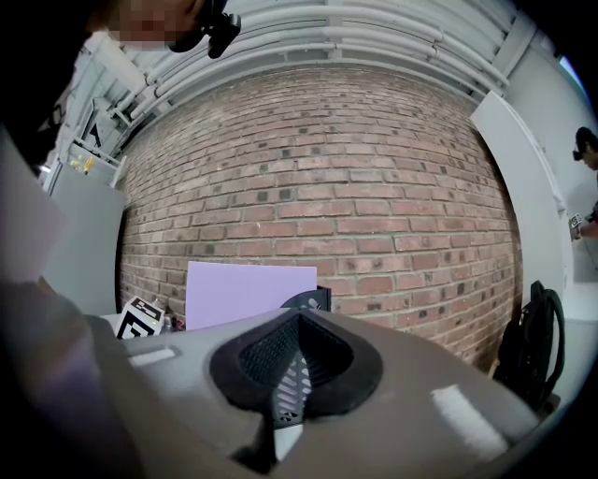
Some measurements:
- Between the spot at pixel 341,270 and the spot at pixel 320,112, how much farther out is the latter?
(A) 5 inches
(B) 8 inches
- A
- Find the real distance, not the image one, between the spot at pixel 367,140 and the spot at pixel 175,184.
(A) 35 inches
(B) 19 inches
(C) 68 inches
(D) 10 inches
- A
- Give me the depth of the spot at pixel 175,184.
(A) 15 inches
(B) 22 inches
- B
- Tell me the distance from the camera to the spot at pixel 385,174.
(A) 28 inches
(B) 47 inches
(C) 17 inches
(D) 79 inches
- C
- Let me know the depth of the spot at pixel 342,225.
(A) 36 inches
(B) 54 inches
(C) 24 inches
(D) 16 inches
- D
